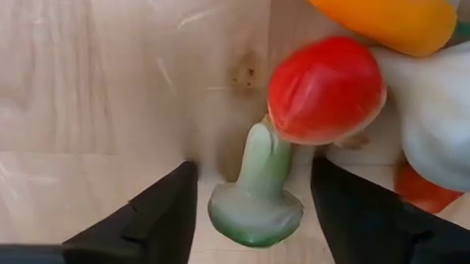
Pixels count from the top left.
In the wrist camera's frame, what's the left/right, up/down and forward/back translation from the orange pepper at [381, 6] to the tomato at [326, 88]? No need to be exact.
1 cm to the left / 2 cm down / 0 cm back
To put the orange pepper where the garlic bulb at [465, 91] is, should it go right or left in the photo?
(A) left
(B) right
(B)
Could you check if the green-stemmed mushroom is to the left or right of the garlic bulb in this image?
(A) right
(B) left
(B)
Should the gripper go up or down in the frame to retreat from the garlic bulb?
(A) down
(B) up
(A)
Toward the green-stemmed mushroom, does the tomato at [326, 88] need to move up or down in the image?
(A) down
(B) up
(A)
